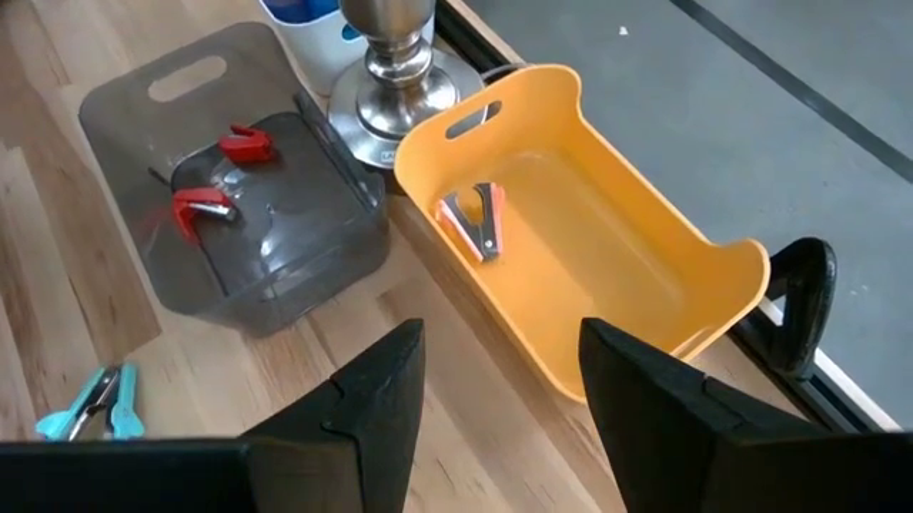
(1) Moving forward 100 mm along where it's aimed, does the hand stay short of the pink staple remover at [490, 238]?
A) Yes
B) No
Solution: A
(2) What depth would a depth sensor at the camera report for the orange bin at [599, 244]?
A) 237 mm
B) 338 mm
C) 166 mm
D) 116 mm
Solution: B
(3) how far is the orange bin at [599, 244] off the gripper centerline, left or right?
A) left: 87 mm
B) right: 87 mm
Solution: B
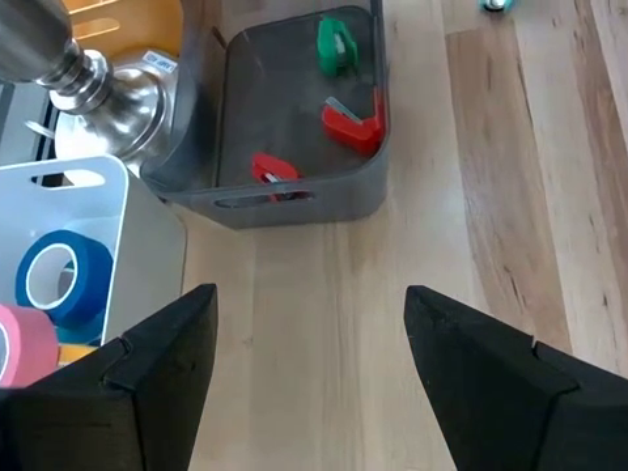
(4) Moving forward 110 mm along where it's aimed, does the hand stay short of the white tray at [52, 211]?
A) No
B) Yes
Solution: B
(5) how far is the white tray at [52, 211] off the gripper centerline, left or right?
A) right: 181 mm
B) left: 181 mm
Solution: B
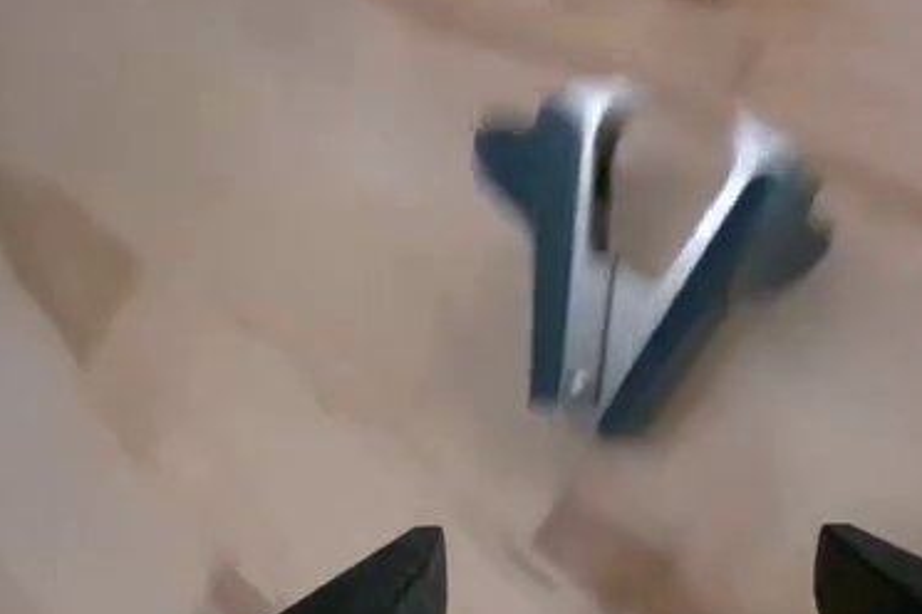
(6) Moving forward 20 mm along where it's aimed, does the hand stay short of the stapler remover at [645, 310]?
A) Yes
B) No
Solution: A
